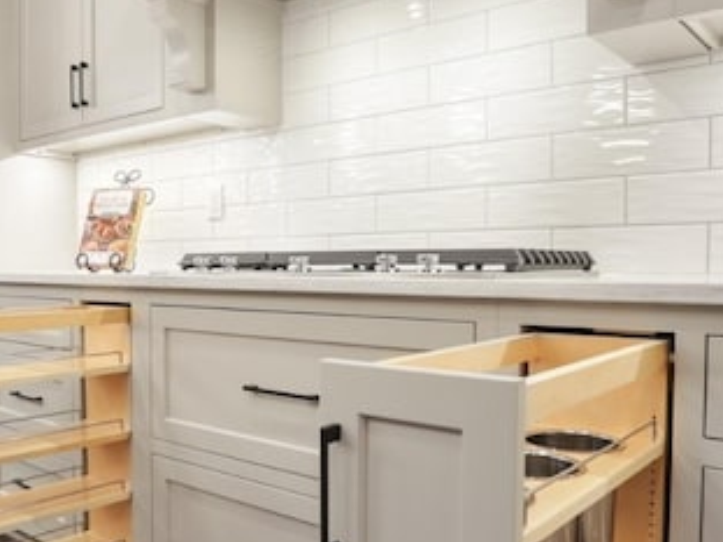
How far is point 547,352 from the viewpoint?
4.14 feet

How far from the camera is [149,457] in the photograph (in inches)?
69.9

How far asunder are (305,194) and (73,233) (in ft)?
4.02

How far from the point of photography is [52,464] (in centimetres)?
202

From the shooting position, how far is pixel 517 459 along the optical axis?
70cm

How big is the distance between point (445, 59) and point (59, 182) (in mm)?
1708

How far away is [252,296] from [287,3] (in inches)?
44.1

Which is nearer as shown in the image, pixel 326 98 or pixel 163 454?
pixel 163 454

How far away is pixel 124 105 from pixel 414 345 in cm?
145

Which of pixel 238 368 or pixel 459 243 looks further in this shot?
pixel 459 243

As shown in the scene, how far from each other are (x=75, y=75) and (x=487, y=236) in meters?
1.53

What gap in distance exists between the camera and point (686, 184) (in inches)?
65.9

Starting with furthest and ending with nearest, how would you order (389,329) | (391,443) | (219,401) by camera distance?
(219,401)
(389,329)
(391,443)

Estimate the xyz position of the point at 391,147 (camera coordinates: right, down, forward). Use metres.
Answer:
(0.07, -0.34, 2.06)

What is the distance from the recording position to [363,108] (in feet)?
6.94

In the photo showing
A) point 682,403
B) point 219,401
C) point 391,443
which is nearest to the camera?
point 391,443

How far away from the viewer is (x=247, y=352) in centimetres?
159

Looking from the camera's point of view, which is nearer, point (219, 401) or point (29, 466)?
point (219, 401)

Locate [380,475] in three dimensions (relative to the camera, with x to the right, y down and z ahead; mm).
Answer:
(14, 208, 775)

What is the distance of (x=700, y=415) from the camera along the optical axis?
1.14 metres

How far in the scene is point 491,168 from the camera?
191 centimetres

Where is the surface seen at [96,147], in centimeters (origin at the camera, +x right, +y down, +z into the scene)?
(-104, -48, 273)

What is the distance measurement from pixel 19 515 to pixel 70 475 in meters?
0.37
